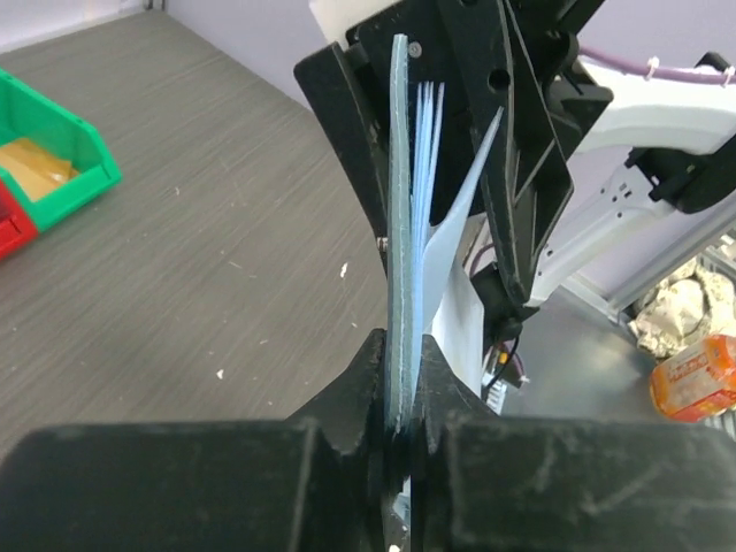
3D dist the spot at (135, 376) to the spot at (409, 60): 45.1 centimetres
nearer item, the spot at (409, 60) vs the spot at (669, 127): The spot at (409, 60)
the spot at (669, 127) ↔ the spot at (41, 71) distance: 78.7 centimetres
the spot at (327, 71) camera depth: 20.2 centimetres
the spot at (606, 163) depth value: 77.1 centimetres
measured depth of the spot at (135, 376): 52.1 centimetres
